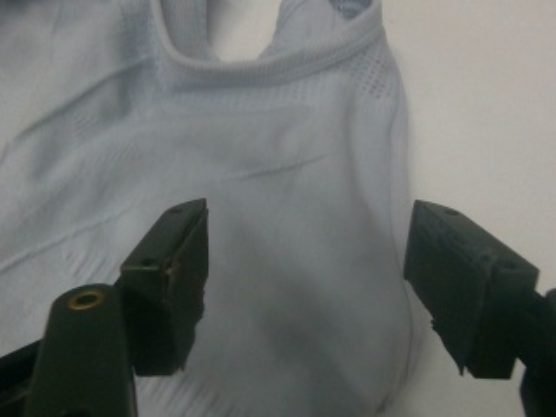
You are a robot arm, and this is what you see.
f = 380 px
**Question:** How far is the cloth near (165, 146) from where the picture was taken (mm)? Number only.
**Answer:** 170

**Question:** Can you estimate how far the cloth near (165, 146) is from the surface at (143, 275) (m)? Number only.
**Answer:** 0.114

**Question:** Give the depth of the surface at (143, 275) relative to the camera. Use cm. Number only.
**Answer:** 6.7

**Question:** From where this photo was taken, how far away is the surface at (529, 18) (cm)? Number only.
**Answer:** 24.9

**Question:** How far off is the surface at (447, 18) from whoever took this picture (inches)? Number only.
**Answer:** 9.8

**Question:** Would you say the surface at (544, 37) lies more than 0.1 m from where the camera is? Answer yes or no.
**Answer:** yes

